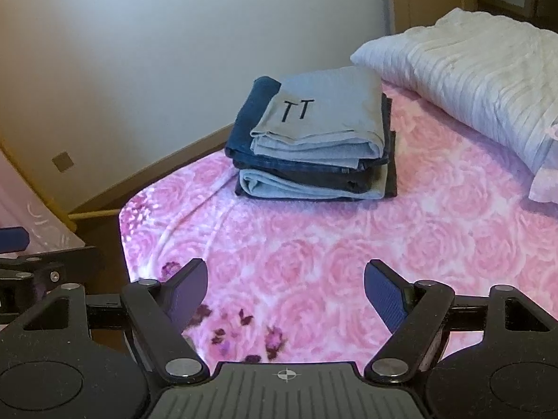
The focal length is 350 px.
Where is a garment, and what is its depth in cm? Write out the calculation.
Position in the image: (322, 115)
Opposite edges: (261, 117), (381, 117)
Apparent size = 381 - 261 = 120 px
True size ~ 20.9 cm
Depth = focal length * true size / apparent size = 350 * 20.9 / 120 = 61.0 cm
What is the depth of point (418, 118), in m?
0.790
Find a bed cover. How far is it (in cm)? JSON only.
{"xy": [285, 296], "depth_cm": 52.3}
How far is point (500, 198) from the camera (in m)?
0.583
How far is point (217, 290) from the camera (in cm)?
54.1
